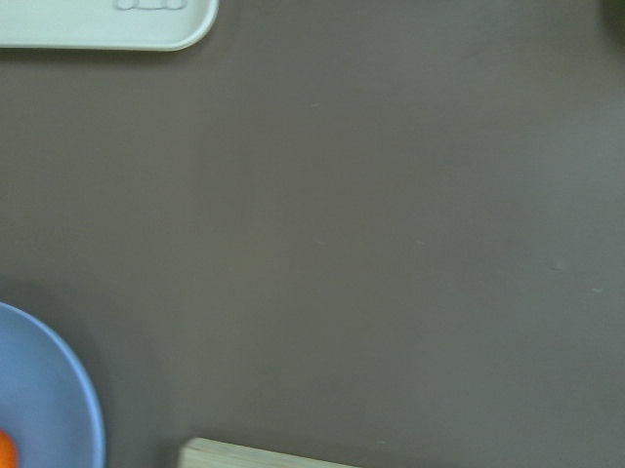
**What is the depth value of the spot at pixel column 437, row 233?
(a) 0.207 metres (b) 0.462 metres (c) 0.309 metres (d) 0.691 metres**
c

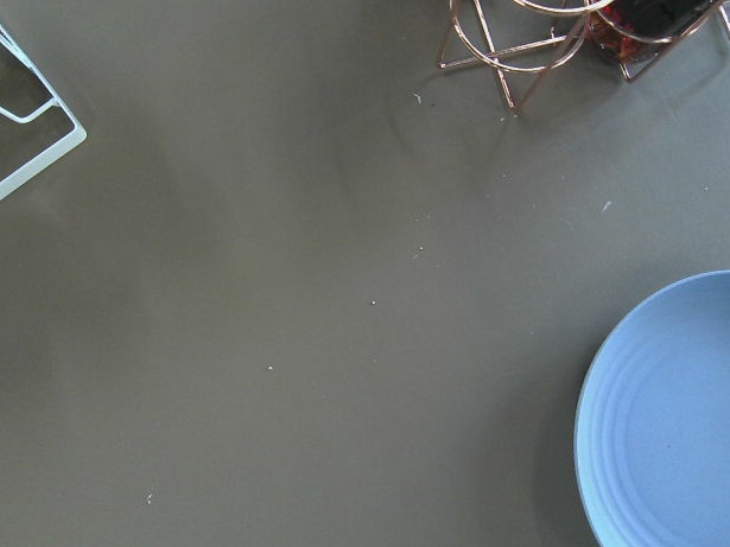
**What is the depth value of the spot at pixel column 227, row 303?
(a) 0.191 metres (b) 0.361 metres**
b

